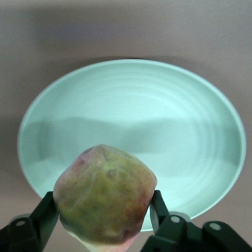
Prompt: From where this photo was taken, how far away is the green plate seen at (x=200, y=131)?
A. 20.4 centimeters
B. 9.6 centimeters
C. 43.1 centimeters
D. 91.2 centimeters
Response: A. 20.4 centimeters

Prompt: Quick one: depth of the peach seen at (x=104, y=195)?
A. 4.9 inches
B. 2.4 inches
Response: A. 4.9 inches

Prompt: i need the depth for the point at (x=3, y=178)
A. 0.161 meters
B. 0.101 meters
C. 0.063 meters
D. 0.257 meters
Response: D. 0.257 meters

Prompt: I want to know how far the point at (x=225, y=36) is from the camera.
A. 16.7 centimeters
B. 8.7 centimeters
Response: A. 16.7 centimeters

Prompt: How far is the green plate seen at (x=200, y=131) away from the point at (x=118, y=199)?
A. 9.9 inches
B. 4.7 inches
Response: B. 4.7 inches

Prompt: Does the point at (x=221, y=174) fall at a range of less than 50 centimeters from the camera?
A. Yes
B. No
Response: A. Yes

